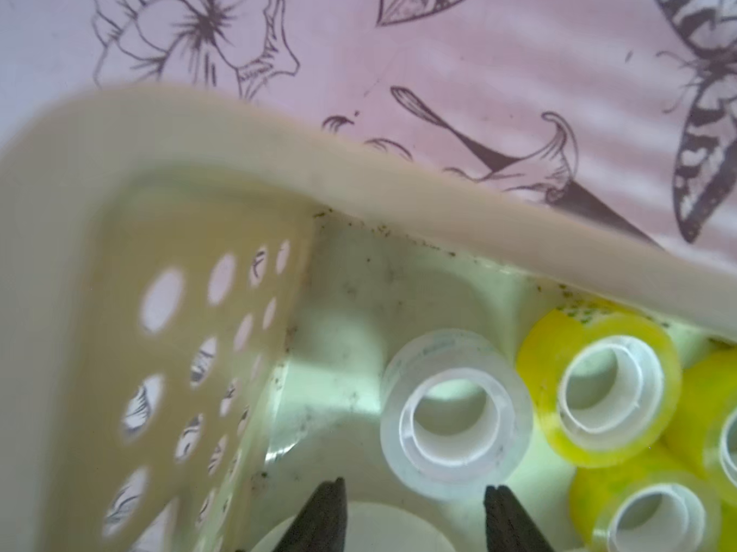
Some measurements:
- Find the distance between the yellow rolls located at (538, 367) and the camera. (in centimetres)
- The camera is 11.6 cm from the yellow rolls located at (538, 367).
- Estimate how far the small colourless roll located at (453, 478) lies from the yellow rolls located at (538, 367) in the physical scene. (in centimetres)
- 4.8 cm or so.
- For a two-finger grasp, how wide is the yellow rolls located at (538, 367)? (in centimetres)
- Roughly 4.7 cm.
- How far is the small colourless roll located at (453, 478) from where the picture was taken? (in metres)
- It's about 0.128 m away.
